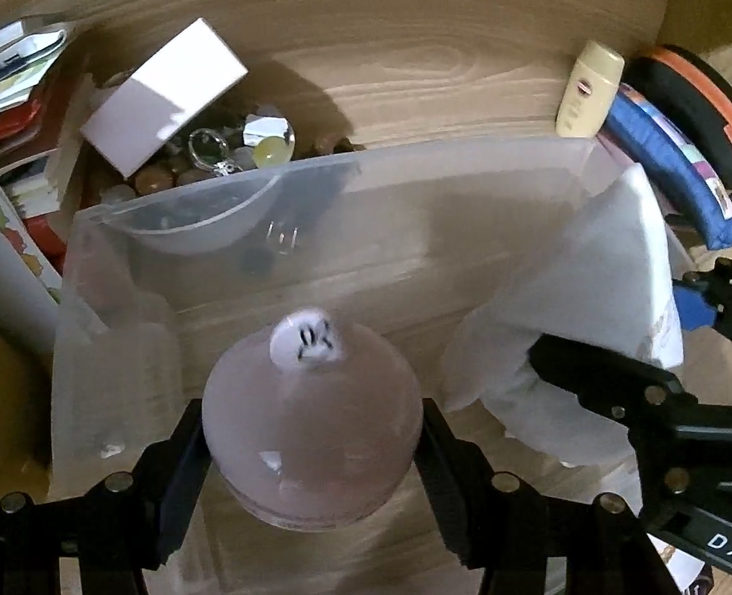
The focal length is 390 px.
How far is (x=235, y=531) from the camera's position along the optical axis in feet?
0.43

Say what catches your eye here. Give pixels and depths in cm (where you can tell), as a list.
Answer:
- pale pink box (170, 97): 12.9 cm
- round pale-pink jar (313, 400): 8.4 cm
- orange-rimmed case (704, 109)
- clear plastic bin (438, 152)
- cream bottle (590, 85): 24.8 cm
- blue pencil case (677, 167)

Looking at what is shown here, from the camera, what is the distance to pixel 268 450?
7.8 centimetres

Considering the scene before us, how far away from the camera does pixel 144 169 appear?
0.15 m

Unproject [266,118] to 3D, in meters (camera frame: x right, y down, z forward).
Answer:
(-0.048, -0.091, 0.177)

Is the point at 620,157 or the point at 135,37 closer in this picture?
the point at 135,37

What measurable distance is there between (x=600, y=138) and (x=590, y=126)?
5.9 centimetres

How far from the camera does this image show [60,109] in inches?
3.85

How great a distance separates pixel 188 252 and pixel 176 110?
6.4 centimetres

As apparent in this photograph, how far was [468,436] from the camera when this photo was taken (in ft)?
0.53

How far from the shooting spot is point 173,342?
168 millimetres

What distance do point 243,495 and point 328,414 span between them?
0.097 ft

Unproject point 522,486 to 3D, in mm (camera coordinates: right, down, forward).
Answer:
(37, 42, 75)

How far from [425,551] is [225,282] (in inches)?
6.15

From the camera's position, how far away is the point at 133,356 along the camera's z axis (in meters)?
0.13

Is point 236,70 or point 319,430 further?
point 236,70

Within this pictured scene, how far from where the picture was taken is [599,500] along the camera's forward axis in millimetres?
67

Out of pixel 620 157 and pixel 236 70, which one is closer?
pixel 236 70
